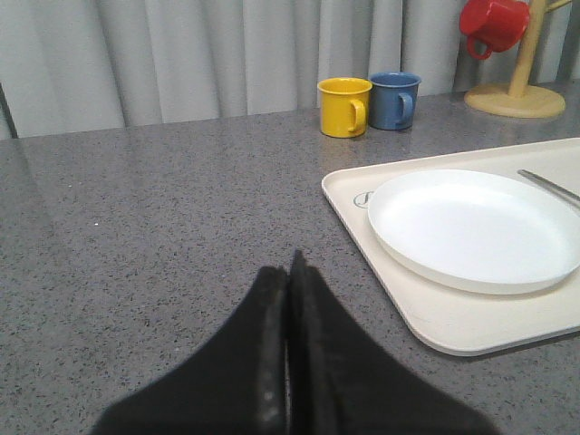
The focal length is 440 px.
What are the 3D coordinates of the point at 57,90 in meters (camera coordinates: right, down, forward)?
(-0.339, -0.156, 0.651)

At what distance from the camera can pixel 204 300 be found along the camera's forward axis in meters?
0.352

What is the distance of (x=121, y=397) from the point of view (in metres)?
0.278

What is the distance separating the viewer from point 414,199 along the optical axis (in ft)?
1.541

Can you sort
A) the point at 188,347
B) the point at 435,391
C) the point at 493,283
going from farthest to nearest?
the point at 493,283, the point at 188,347, the point at 435,391

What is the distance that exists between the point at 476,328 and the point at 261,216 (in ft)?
0.744

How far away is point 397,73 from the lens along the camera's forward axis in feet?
2.213

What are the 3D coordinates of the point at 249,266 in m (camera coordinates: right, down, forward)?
(-0.036, 0.061, 0.387)

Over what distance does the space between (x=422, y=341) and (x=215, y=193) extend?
0.283 meters

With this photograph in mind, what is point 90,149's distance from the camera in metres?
0.623

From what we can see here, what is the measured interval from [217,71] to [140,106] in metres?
0.132

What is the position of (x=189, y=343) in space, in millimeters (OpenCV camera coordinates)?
(-71, 103, 315)

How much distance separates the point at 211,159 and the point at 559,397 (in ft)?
1.467

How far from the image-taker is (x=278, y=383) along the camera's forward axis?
6.7 centimetres

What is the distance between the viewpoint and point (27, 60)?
62.4cm

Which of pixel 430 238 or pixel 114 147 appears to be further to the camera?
pixel 114 147

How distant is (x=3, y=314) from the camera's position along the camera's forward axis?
34.6 centimetres

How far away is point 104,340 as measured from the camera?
320 millimetres

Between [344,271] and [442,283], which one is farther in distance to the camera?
[344,271]

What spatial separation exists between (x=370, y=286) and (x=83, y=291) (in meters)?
0.234

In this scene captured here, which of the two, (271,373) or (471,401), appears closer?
(271,373)

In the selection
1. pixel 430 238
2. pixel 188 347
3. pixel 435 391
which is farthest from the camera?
pixel 430 238

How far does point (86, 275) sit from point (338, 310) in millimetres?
348
